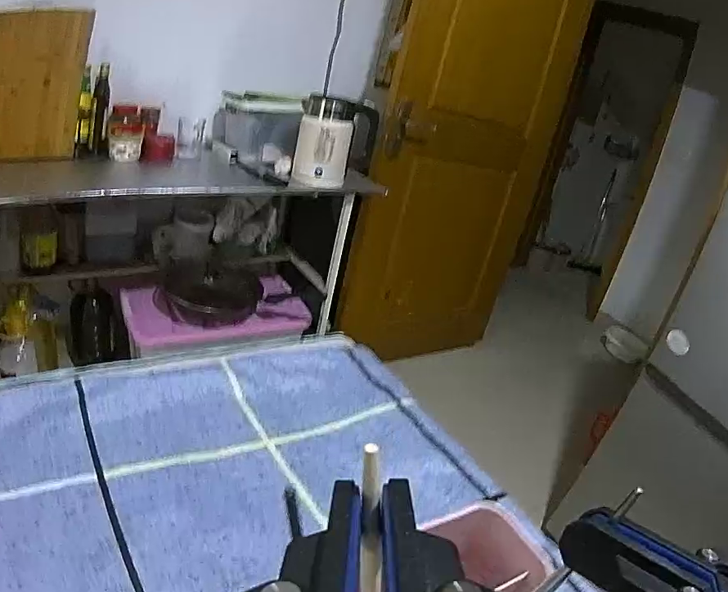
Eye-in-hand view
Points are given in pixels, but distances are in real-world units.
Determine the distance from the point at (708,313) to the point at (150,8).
roughly 65.3 in
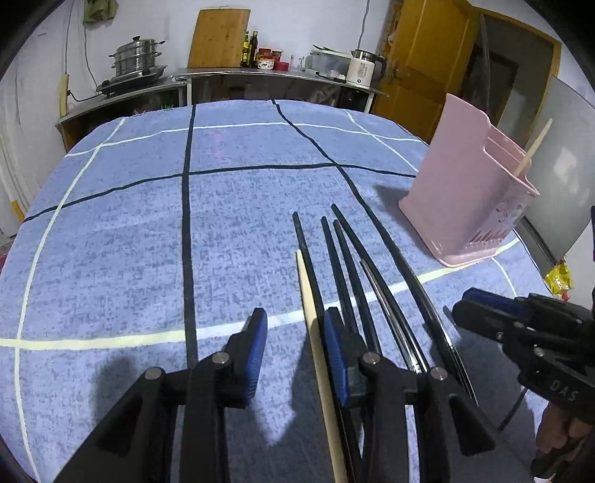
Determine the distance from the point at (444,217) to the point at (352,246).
roughly 3.8 in
